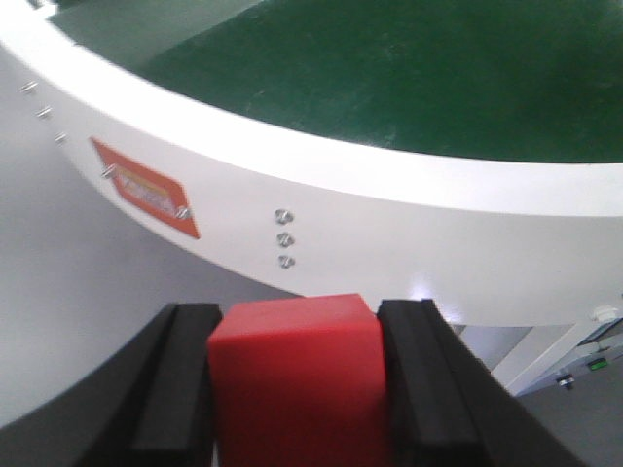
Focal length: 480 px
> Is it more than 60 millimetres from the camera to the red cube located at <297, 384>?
Yes.
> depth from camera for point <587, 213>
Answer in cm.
39.2 centimetres.
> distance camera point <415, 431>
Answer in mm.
70 millimetres.
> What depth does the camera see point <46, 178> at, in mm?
1516 millimetres.
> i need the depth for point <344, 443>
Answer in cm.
9.5 centimetres.
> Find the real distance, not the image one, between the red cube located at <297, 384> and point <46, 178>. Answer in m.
1.636 metres.
